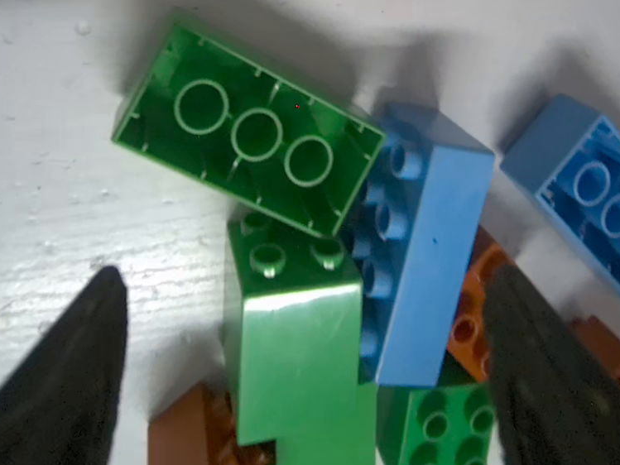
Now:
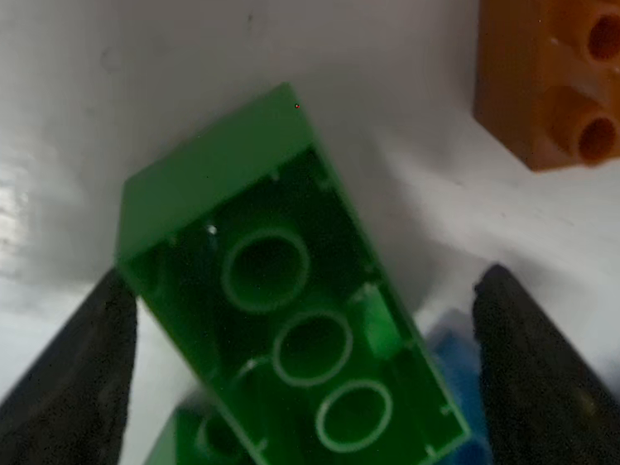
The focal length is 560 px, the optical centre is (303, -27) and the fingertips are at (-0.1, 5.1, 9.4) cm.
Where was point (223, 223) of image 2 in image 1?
[169, 92]
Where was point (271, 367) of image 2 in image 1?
[242, 158]
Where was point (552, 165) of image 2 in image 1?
out of view
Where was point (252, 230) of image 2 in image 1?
[181, 88]
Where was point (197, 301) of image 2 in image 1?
[178, 142]
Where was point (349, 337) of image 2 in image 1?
[275, 117]
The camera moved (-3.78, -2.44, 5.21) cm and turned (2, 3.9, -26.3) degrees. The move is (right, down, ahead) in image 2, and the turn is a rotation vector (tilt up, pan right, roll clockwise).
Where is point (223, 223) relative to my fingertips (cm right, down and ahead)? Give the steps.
Match in image 1: (169, 92)
Lens distortion: small
With the camera's turn undone = (169, 92) rotated by (-2, -3.9, 26.3) degrees = (84, 32)
Shift in y = 32 − 223 = -191 px
Pixels from centre = 32 − (-27) = 59 px
Depth = (focal length × move down − pixels from centre × move ahead) / shift = (560 × (-2.44) − 59 × 5.21) / (-191) = (-1366.4 − 307.39) / (-191) = -1673.79 / (-191) = 8.8 cm
Right of the camera ≈ -1.2 cm
Down from the camera ≈ 3.7 cm
From the fingertips = (right, down, depth) − fingertips = (-1.2, 3.7, 8.8) − (-0.1, 5.1, 9.4) = (-1.1, -1.4, -0.6) cm
Between the fingers? maybe
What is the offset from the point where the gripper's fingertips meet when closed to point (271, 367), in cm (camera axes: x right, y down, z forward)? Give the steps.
Match in image 1: (242, 158)
Lens distortion: small
With the camera's turn undone = (242, 158) rotated by (-2, -3.9, 26.3) degrees = (121, 126)
Shift in y = 126 − 367 = -241 px
Pixels from centre = 126 − (-27) = 153 px
Depth = (focal length × move down − pixels from centre × move ahead) / shift = (560 × (-2.44) − 153 × 5.21) / (-241) = (-1366.4 − 797.13) / (-241) = -2163.53 / (-241) = 9.0 cm
Right of the camera ≈ -0.5 cm
Down from the camera ≈ 5.9 cm
From the fingertips = (right, down, depth) − fingertips = (-0.5, 5.9, 9.0) − (-0.1, 5.1, 9.4) = (-0.4, 0.8, -0.4) cm
Between the fingers? yes
